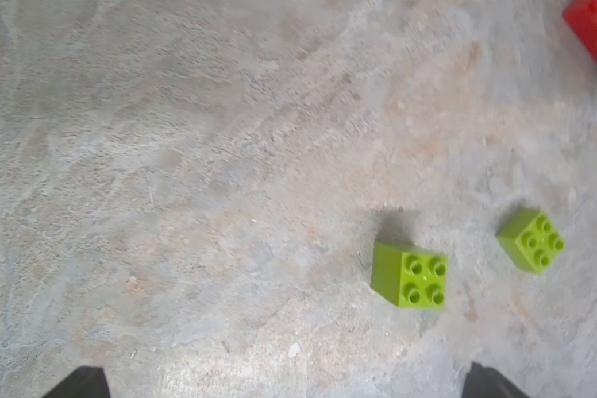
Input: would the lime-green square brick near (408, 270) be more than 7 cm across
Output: no
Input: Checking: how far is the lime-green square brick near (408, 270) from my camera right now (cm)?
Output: 23.0
